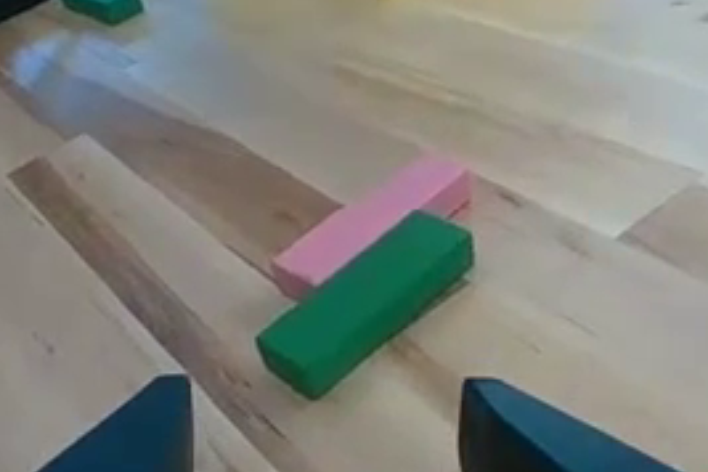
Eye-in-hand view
Input: how wide would u say the green block at pixel (393, 279) is
[centimeters] Just the number.
Output: 2.6
Input: How far does the green block at pixel (393, 279) lie from the point of view of this shot (centimeters)? Just the number.
Output: 26.6
Input: So how far is the green block at pixel (393, 279) from the pink block at pixel (428, 186) (centimeters)? Just the number.
Output: 4.9
